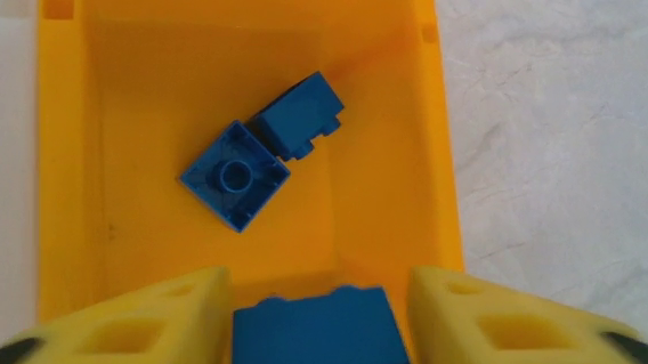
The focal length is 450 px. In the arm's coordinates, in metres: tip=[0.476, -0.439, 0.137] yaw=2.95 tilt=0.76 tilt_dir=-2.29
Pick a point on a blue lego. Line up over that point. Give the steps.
Blue lego: pixel (316, 341)
Going straight down, the gripper lands at: (318, 289)
Gap right in the image ~ -0.006 m
Gap up in the image ~ -0.006 m
Image right, in the arm's axes = (cos(yaw), sin(yaw)) = (cos(2.95), sin(2.95)) = (-0.982, 0.190)
Image up, in the arm's axes = (-sin(yaw), cos(yaw)) = (-0.190, -0.982)
Move = gap right * image right + gap up * image up = -0.006 * (-0.982, 0.190) + (-0.006) * (-0.190, -0.982) = (0.007, 0.005) m
Goal = tip + move = (0.476, -0.439) + (0.007, 0.005) = (0.483, -0.434) m
Distance to move = sqrt(0.007**2 + 0.005**2) = 0.009 m
Lined up before the move (within 0.02 m)? 0.009 < 0.02, so yes
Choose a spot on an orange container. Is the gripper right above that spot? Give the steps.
Orange container: pixel (61, 130)
Going straight down, the gripper lands at: (318, 289)
Gap right in the image ~ -0.052 m
Gap up in the image ~ 0.035 m
Image right, in the arm's axes = (cos(yaw), sin(yaw)) = (cos(2.95), sin(2.95)) = (-0.982, 0.190)
Image up, in the arm's axes = (-sin(yaw), cos(yaw)) = (-0.190, -0.982)
Move = gap right * image right + gap up * image up = -0.052 * (-0.982, 0.190) + 0.035 * (-0.190, -0.982) = (0.044, -0.044) m
Goal = tip + move = (0.476, -0.439) + (0.044, -0.044) = (0.520, -0.483) m
Distance to move = sqrt(0.044**2 + (-0.044)**2) = 0.062 m
Lined up (within 0.02 m)? 0.062 >= 0.02, so no
